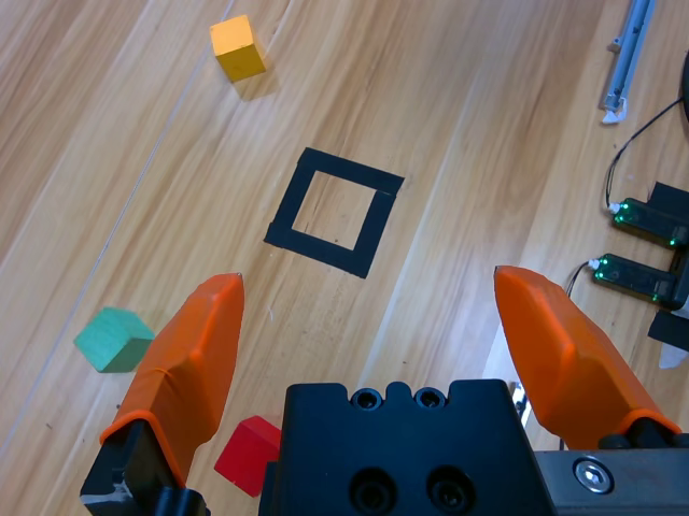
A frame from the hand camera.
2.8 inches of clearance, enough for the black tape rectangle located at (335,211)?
no
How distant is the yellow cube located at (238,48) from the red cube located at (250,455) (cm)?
around 36.4 centimeters
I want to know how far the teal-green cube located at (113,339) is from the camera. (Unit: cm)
around 35.4 centimeters
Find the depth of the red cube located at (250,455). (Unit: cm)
around 31.5 centimeters
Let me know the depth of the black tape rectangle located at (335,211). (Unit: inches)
around 15.6 inches
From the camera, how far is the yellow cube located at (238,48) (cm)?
around 40.6 centimeters
